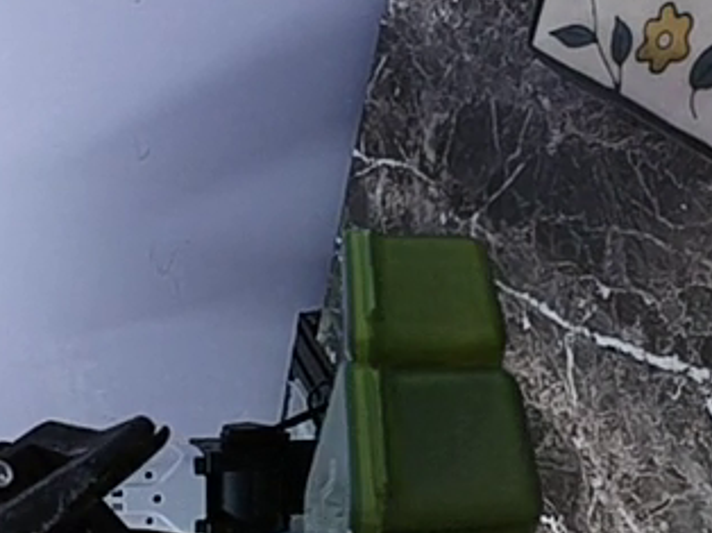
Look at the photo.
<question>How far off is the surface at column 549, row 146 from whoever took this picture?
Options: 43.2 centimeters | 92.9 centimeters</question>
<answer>43.2 centimeters</answer>
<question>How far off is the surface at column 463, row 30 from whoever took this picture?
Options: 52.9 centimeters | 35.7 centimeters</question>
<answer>52.9 centimeters</answer>
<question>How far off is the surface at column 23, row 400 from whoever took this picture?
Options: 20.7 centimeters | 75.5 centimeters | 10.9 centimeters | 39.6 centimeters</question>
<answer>75.5 centimeters</answer>
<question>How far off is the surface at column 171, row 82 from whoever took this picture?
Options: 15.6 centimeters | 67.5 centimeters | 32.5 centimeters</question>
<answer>67.5 centimeters</answer>
